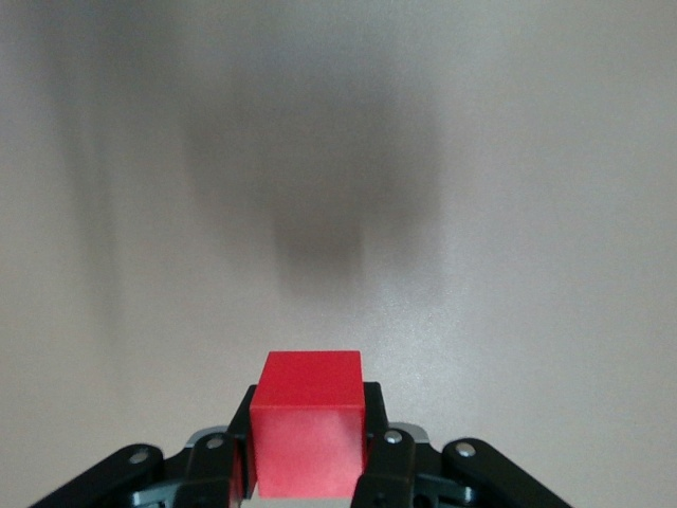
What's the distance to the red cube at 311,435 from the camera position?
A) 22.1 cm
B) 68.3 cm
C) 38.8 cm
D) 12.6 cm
D) 12.6 cm
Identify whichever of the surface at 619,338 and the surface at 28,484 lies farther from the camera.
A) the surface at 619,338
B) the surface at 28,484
B) the surface at 28,484
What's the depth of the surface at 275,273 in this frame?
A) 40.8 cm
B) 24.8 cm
B) 24.8 cm
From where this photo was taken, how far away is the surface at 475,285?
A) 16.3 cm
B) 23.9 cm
B) 23.9 cm
